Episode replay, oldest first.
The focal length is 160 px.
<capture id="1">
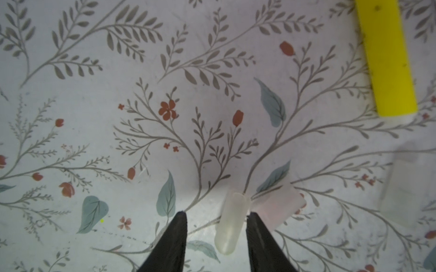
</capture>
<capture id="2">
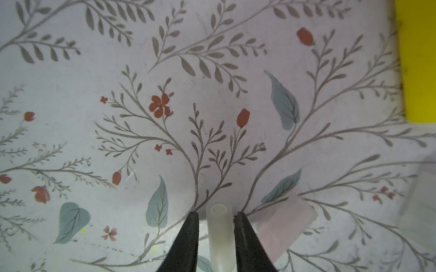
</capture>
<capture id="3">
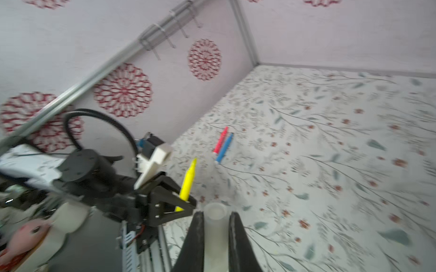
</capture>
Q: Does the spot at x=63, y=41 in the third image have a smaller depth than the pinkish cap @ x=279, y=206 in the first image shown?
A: no
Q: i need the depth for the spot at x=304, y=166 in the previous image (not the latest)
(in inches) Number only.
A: 3.7
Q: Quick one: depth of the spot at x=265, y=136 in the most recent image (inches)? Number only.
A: 19.0
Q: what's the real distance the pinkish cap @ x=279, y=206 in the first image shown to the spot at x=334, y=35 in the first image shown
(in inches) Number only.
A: 4.3
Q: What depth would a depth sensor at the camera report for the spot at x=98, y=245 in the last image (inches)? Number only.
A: 21.4
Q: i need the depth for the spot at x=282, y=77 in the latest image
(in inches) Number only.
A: 25.0
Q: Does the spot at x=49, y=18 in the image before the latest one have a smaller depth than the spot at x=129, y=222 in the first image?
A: yes
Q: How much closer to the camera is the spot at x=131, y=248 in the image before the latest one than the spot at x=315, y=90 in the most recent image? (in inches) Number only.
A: 15.6
